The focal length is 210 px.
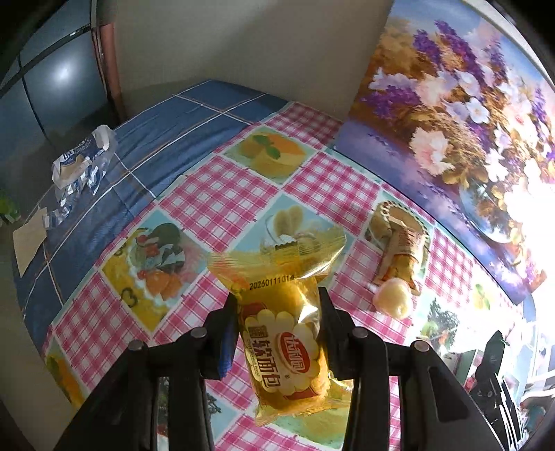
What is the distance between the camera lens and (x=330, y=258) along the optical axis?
10.4cm

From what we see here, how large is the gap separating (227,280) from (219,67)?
626mm

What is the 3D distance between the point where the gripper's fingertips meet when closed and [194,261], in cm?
13.3

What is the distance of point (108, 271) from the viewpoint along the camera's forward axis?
20.3 cm

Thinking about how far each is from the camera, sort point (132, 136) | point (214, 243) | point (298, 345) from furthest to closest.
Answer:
point (132, 136) → point (214, 243) → point (298, 345)

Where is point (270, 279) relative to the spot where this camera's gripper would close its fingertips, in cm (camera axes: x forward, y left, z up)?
(-3.4, 0.2, 1.6)

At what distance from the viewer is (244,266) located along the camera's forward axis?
10.2cm

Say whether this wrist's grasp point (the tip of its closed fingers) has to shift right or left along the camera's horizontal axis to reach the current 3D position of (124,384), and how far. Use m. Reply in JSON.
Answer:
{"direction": "left", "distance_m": 0.052}

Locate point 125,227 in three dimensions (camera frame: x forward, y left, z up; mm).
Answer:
(234, 204, 14)

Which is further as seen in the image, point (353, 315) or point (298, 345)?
point (353, 315)

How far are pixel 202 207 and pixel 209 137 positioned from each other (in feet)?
0.514

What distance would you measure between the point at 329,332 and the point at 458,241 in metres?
0.382

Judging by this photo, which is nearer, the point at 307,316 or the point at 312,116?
the point at 307,316

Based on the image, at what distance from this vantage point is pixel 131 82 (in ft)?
2.232

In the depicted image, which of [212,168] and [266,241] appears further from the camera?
[212,168]

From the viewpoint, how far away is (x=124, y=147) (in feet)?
1.012

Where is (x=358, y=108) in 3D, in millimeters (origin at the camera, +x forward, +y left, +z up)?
(280, -133, 210)

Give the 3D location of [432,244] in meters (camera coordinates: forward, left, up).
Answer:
(0.276, -0.250, -0.010)

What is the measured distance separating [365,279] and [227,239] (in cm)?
17.2

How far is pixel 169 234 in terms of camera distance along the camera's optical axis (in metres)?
0.239

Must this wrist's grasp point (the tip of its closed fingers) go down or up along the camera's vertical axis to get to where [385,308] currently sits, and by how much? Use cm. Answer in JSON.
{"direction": "down", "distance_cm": 4.1}

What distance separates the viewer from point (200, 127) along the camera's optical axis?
34.6cm

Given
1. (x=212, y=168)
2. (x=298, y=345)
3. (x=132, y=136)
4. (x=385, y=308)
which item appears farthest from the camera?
(x=132, y=136)

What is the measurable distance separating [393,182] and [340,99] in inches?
8.36

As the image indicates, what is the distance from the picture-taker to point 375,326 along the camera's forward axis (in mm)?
212

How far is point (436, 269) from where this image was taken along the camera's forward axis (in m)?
0.256

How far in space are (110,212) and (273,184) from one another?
9.75 inches
